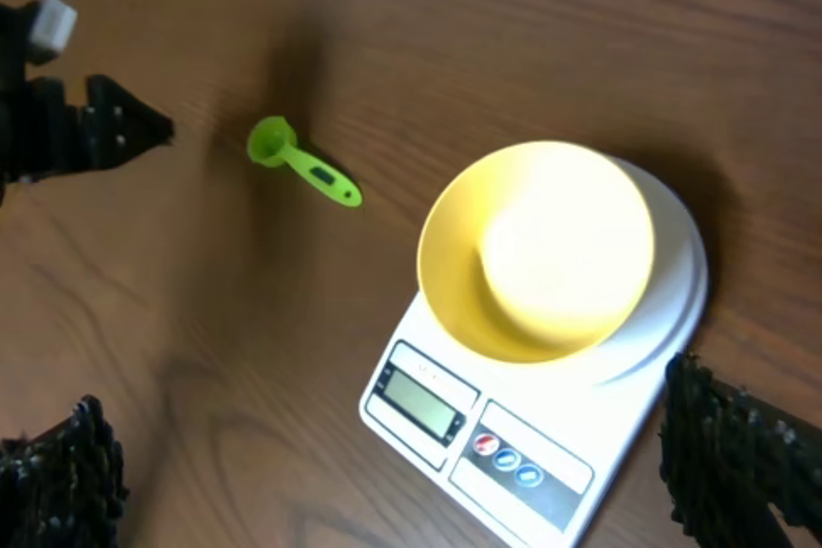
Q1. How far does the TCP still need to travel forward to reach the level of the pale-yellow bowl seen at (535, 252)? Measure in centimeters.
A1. roughly 21 centimeters

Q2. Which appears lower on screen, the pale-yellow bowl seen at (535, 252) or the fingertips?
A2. the fingertips

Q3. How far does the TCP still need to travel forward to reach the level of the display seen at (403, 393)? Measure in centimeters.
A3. roughly 21 centimeters

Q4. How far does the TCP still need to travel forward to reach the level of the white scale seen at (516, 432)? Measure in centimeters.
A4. roughly 16 centimeters

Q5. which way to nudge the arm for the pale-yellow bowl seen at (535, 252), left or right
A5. right

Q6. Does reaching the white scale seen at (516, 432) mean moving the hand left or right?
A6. right

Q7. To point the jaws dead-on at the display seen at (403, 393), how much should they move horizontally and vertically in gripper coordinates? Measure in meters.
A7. right by 0.02 meters; down by 0.17 meters

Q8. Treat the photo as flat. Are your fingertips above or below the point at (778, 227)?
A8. below

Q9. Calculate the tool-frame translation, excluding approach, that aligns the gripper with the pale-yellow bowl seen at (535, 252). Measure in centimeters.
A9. right by 9 centimeters; down by 7 centimeters

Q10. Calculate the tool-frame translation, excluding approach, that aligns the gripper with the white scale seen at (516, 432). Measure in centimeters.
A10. right by 8 centimeters; down by 15 centimeters

